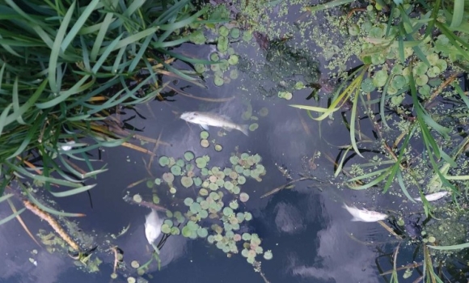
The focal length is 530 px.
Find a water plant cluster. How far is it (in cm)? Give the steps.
Pixel: (213, 201)
Endpoints: (165, 156), (265, 258)
Size in the image = sqrt((265 - 165)^2 + (258 - 156)^2) = 143 px
Actual size: about 43.7 cm
Distance from the camera = focal length * actual size / size in the image = 530 * 43.7 / 143 = 162.0 cm
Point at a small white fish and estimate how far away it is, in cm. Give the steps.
Pixel: (213, 121)
Endpoints: (181, 115), (248, 128)
Size in the image = sqrt((248 - 181)^2 + (128 - 115)^2) = 68 px
Actual size: about 20.6 cm
Distance from the camera = focal length * actual size / size in the image = 530 * 20.6 / 68 = 160.6 cm
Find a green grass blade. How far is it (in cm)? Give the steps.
Pixel: (72, 191)
Endpoints: (52, 195), (95, 184)
Size in the image = sqrt((95 - 52)^2 + (195 - 184)^2) = 44 px
Actual size: about 11.6 cm
Distance from the camera = focal length * actual size / size in the image = 530 * 11.6 / 44 = 139.7 cm
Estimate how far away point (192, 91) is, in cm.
158.5
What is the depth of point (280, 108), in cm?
159.2
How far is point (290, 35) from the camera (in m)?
1.56
